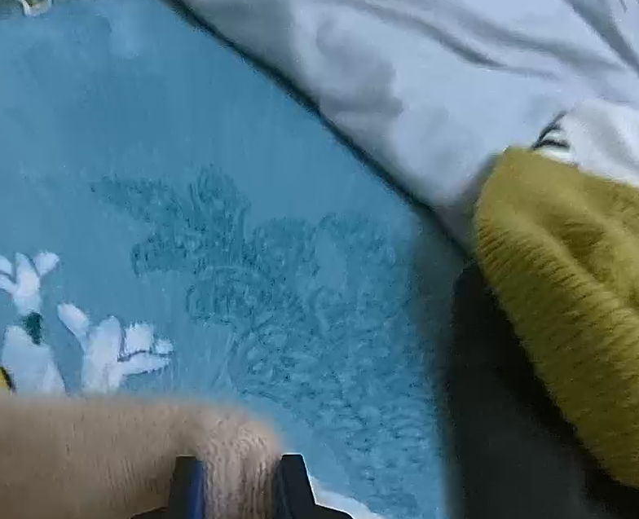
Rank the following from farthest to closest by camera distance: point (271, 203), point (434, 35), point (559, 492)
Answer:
point (434, 35) > point (271, 203) > point (559, 492)

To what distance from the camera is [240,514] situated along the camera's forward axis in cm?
11.4

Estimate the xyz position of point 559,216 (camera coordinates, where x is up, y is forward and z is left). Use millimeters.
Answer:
(23, 211, -110)

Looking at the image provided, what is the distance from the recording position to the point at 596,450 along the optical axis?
0.171 m

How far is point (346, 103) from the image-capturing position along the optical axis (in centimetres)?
28.8

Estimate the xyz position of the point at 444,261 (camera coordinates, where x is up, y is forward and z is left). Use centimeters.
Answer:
(0.1, 27.2, -6.9)

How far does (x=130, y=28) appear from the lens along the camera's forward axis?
29.6 centimetres

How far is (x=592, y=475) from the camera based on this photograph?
176 mm

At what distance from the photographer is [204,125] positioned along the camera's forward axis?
0.873 feet

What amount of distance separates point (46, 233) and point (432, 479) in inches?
8.01

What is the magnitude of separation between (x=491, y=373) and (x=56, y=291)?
187 millimetres

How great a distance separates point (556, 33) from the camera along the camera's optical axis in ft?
1.146

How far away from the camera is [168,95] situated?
0.886 ft

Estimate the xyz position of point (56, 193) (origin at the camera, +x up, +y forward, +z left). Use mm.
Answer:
(35, 212, 121)

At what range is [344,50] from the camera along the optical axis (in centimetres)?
28.7

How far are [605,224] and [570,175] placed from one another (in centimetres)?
4.9

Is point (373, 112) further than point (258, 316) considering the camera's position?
Yes

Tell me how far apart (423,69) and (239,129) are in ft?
0.397

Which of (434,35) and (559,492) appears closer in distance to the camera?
(559,492)

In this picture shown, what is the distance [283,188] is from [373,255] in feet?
0.189

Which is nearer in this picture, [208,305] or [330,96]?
[208,305]

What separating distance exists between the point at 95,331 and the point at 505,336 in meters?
0.173

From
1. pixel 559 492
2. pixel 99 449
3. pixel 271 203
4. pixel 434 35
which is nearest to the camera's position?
pixel 99 449
